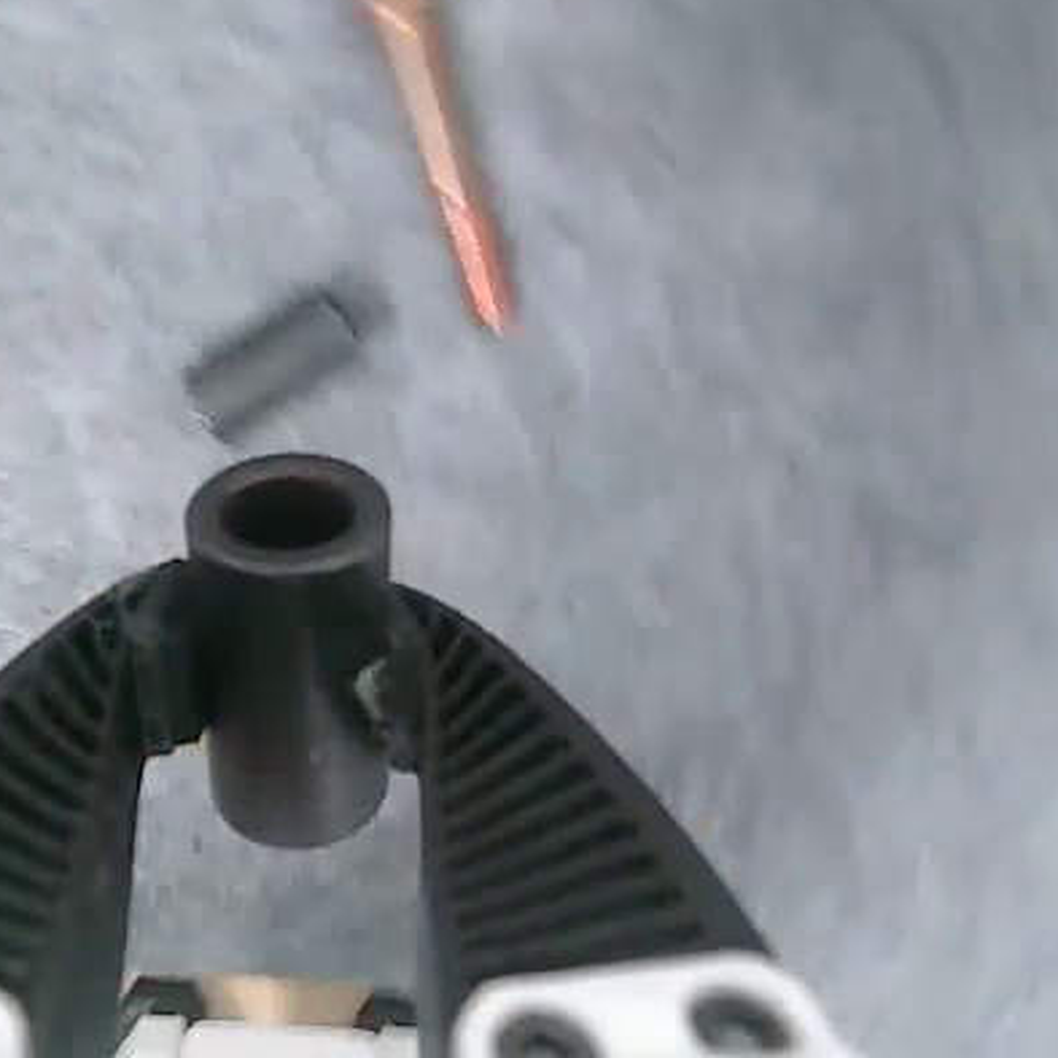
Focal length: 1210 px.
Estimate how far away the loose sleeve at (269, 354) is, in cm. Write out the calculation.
Actual size ≈ 1.7 cm
Edge pixels: (250, 324), (297, 396)
Apparent size = √((297 - 250)² + (396 - 324)²) = 86 px
Distance from the camera = focal length × actual size / apparent size = 1210 × 1.7 / 86 = 23.9 cm
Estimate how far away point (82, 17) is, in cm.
23.9
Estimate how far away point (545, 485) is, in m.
0.26
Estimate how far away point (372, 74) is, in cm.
24.2
